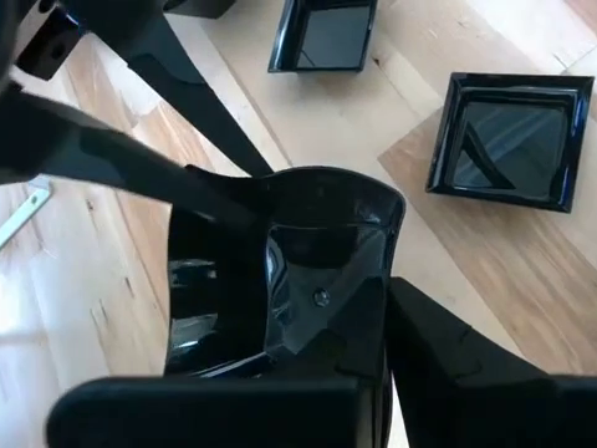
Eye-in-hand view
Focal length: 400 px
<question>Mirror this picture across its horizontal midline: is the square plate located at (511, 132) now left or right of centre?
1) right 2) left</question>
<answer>1) right</answer>
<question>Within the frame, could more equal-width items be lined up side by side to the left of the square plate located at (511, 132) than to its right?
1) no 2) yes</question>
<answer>2) yes</answer>
